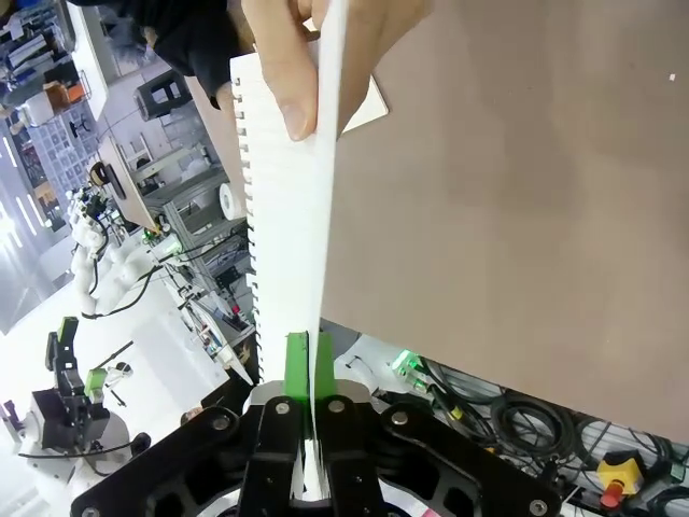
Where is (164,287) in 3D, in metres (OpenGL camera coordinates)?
(-1.218, -0.129, -2.441)

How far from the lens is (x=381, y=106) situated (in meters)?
0.38

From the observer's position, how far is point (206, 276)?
230.4cm

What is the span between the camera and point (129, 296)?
2189 mm

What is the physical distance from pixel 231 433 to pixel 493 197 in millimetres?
327

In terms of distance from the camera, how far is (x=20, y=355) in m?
2.86

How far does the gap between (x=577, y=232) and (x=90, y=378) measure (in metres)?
0.51

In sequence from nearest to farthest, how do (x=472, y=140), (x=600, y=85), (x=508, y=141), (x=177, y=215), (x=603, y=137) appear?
1. (x=600, y=85)
2. (x=603, y=137)
3. (x=508, y=141)
4. (x=472, y=140)
5. (x=177, y=215)

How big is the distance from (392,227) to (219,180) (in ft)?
6.60

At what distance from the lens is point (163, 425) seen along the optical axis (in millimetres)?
2165

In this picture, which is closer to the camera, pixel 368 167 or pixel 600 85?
pixel 600 85

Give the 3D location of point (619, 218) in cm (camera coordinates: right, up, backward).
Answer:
(22.1, 4.0, -26.0)

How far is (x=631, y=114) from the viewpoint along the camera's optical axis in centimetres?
20.9

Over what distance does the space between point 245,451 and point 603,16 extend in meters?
0.31

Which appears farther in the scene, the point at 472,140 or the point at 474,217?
the point at 474,217

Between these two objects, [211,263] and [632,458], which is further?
[211,263]

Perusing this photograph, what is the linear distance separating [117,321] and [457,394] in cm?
225.9

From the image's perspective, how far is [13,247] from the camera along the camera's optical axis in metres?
4.03

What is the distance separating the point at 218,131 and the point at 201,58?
237mm

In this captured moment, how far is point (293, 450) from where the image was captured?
8.6 cm

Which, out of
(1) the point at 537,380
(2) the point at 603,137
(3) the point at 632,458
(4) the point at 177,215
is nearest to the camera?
(2) the point at 603,137

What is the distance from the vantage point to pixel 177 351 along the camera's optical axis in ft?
7.64

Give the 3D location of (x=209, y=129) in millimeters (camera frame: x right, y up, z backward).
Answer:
(-269, 274, -712)
